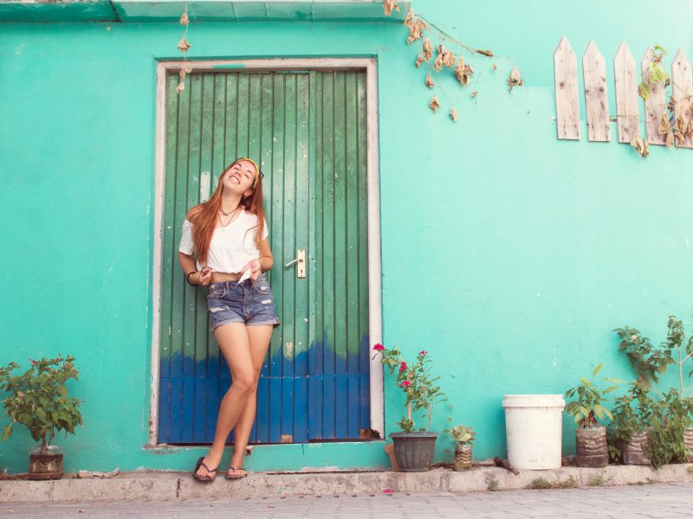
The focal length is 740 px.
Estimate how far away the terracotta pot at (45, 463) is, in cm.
513.7
